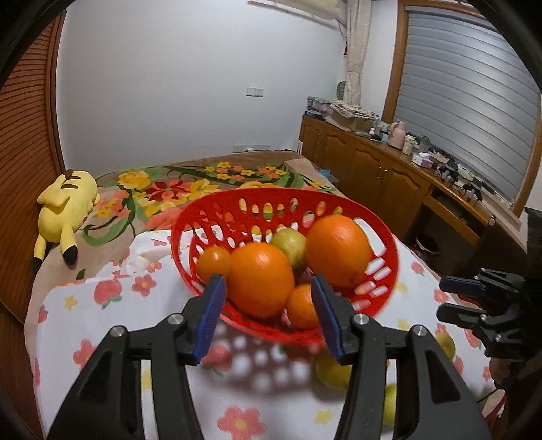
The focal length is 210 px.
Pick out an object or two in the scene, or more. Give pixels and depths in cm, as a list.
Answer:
- basket (390,250): 21.1 cm

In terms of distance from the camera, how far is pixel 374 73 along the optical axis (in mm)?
1451

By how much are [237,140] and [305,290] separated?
6.671 feet

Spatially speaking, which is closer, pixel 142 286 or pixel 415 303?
pixel 142 286

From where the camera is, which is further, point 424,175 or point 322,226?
point 424,175

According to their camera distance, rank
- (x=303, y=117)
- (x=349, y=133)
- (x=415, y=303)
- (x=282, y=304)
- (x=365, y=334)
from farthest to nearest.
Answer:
(x=303, y=117) > (x=349, y=133) > (x=415, y=303) > (x=282, y=304) > (x=365, y=334)

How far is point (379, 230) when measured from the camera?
240mm

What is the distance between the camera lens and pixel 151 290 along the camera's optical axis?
23.2cm

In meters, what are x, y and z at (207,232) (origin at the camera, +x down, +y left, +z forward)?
(0.009, 0.076, 0.246)

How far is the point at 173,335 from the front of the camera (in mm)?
64

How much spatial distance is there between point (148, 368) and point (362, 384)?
21.6 cm

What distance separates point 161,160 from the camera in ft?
5.695

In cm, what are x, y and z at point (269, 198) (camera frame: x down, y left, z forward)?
(-4.0, 0.0, 31.0)

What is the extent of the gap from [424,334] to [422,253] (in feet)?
5.302

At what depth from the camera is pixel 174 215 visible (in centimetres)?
79.0

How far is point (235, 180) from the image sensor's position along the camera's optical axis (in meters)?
1.087

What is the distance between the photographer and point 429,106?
3.798 feet

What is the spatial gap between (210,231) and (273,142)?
211.1 cm
